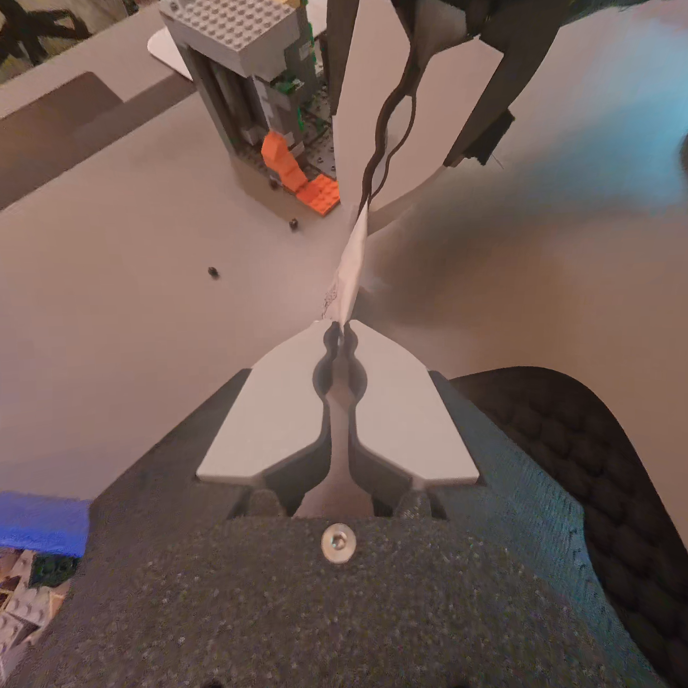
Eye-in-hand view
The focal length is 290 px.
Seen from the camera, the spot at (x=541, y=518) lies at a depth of 57 mm.
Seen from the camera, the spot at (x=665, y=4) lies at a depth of 298 mm.
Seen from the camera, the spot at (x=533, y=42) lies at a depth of 109 mm.
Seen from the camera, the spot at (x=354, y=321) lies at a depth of 122 mm.
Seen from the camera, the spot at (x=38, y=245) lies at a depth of 257 mm.
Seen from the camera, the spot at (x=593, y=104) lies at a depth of 260 mm.
